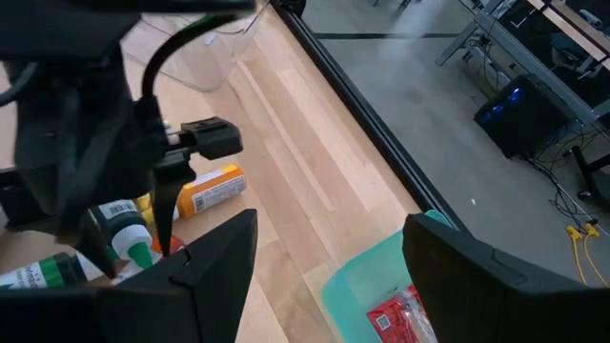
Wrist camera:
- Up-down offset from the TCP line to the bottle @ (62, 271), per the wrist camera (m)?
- 0.102 metres down.
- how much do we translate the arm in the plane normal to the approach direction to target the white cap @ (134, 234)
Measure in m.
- 0.152 metres left, 0.086 metres down.
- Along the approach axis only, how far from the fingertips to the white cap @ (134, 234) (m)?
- 0.125 metres.
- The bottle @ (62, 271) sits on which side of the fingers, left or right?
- Left.
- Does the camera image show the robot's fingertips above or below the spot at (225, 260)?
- Above.
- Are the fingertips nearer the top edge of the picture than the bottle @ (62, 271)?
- Yes.
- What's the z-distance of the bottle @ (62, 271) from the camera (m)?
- 0.239 metres.
